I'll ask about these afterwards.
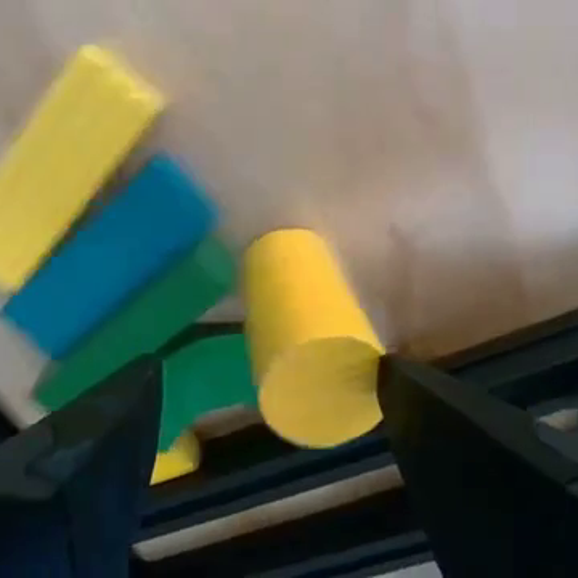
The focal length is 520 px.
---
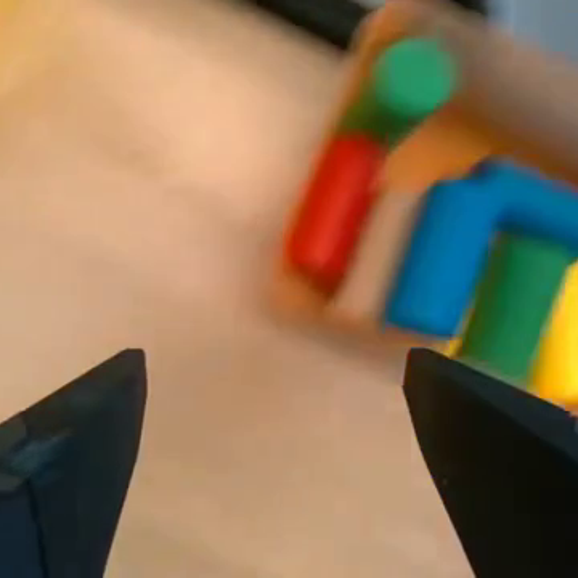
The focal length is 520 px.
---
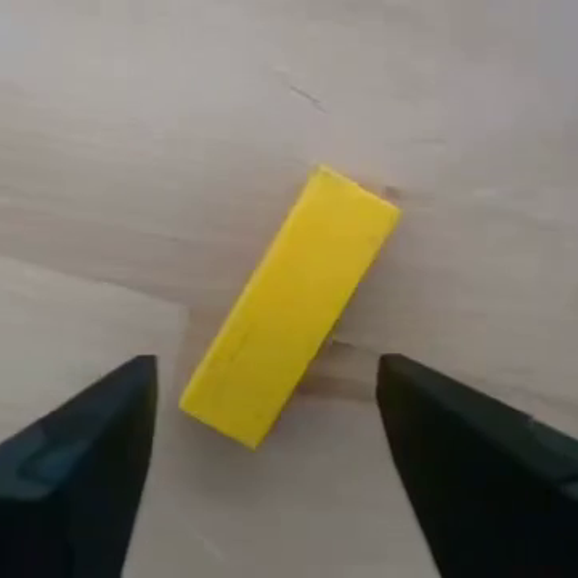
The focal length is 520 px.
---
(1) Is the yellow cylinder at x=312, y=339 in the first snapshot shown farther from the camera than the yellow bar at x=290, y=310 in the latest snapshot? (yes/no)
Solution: No.
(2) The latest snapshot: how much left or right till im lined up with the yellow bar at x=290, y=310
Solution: 0.3 cm to the right.
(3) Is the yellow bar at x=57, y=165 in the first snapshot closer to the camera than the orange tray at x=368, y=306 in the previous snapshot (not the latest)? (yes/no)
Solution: Yes.
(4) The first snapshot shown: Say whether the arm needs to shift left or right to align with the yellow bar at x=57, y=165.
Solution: Left.
